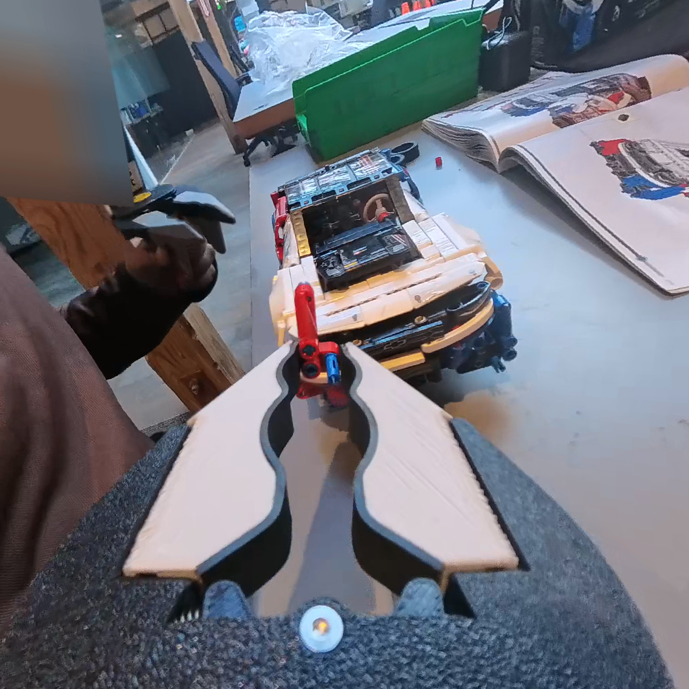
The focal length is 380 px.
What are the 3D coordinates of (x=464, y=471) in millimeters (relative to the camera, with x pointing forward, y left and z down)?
(80, -25, 28)

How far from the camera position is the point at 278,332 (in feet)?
0.681

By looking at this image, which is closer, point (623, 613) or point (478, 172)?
point (623, 613)

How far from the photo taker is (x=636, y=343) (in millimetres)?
216

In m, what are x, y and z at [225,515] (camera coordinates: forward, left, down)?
(0.067, 0.023, 0.033)

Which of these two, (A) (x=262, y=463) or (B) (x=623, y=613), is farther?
(A) (x=262, y=463)

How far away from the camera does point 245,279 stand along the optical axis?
2.123 meters

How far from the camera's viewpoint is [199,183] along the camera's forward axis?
4348 millimetres

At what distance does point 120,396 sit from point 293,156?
4.592 ft

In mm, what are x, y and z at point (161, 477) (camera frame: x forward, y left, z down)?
(74, 38, 28)

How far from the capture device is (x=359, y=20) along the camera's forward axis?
5.234 m

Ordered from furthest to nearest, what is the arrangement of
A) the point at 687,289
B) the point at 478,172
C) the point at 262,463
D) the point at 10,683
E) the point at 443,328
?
the point at 478,172 → the point at 687,289 → the point at 443,328 → the point at 262,463 → the point at 10,683

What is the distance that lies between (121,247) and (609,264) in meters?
1.011

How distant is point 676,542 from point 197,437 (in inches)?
6.86

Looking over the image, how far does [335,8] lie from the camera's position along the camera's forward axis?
526.6cm

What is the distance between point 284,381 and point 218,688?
0.256 feet

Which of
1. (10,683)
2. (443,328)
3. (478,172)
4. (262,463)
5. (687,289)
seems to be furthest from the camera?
(478,172)

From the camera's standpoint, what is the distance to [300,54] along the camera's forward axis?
36.97 inches

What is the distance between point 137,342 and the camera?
18.42 inches

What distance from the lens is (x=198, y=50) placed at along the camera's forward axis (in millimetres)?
2976

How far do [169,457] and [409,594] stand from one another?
57 mm

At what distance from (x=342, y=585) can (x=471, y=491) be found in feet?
0.381

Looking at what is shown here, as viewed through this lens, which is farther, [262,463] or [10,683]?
[262,463]
